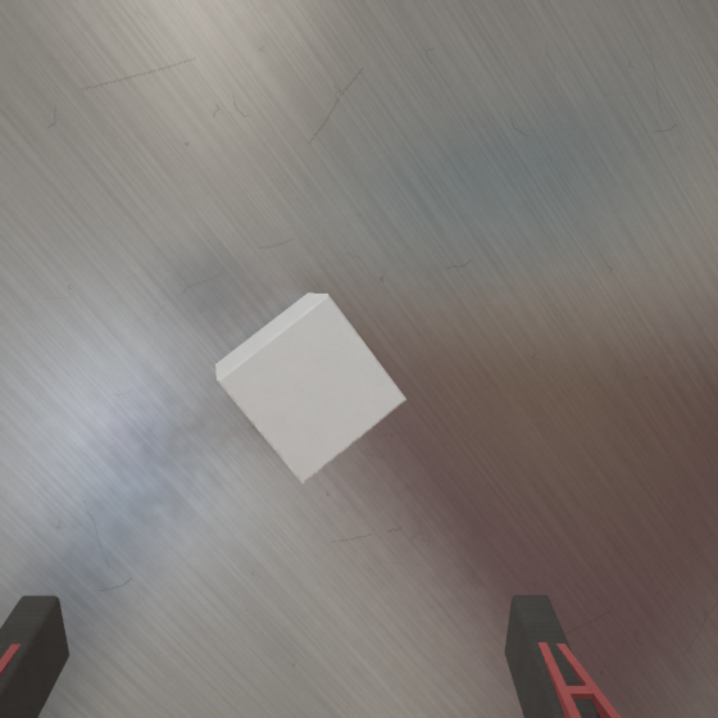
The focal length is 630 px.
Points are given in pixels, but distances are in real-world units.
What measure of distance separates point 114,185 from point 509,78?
160 millimetres

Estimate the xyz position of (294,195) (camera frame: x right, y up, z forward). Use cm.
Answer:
(-2.5, 6.2, 24.1)

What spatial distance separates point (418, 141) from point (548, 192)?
0.06 metres

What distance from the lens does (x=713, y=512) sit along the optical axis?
0.30 metres

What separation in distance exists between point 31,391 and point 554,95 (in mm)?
235

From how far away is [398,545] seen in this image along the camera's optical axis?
0.875 feet

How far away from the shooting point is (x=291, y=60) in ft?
0.77

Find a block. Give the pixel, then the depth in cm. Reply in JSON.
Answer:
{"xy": [309, 384], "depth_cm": 20.5}

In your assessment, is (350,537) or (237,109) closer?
(237,109)

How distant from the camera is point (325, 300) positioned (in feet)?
0.67

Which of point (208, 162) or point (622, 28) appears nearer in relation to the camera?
point (208, 162)

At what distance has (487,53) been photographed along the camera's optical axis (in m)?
0.25

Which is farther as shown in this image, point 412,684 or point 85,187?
point 412,684

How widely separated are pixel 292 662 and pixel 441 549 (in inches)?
3.04

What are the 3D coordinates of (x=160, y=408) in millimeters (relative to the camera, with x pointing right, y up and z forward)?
(-75, -19, 238)

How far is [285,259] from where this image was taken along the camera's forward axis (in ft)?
0.80

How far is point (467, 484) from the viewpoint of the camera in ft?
0.89

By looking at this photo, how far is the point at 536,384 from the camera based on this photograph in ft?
0.90
